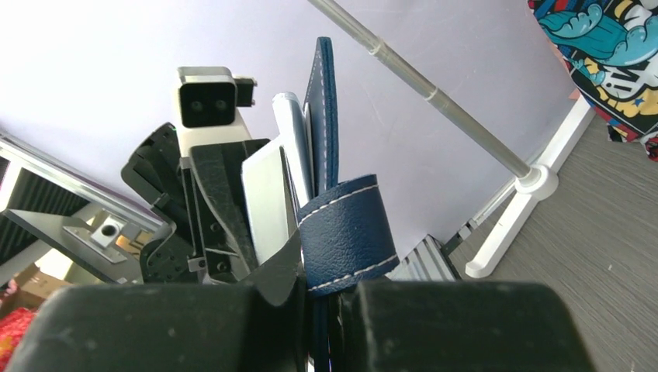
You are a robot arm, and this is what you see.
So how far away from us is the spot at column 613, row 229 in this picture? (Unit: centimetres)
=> It's roughly 41.6 cm from the lens.
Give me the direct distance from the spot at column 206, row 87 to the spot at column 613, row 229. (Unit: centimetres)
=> About 49.6 cm, straight-line.
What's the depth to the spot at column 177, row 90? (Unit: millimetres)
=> Somewhere near 240 mm.
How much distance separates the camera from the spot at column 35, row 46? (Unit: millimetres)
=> Its depth is about 552 mm.
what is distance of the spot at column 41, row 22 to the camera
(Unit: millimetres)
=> About 536 mm from the camera.
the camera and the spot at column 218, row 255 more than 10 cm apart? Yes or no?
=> Yes.
